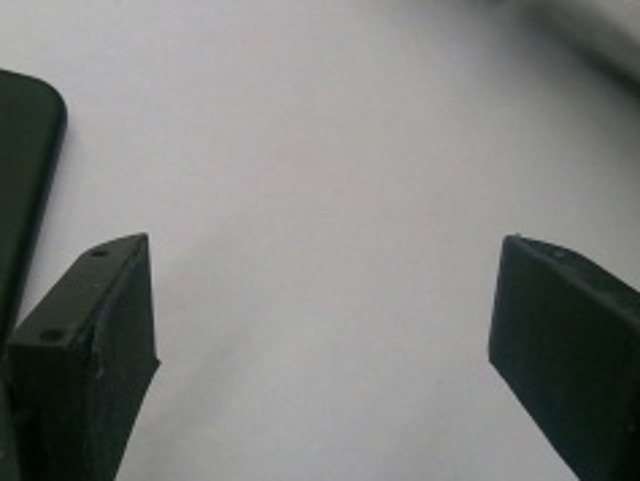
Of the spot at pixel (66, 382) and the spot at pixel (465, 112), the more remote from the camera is the spot at pixel (465, 112).
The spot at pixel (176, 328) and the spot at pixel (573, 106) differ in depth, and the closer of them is the spot at pixel (176, 328).
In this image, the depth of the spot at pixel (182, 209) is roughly 18.5 cm.
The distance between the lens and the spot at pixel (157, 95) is 20.7 cm.
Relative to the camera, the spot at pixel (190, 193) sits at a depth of 19.0 cm.
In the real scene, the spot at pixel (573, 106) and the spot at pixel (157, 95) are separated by 22.1 cm, point to point.
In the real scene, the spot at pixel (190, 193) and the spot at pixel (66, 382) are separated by 12.8 cm, point to point.
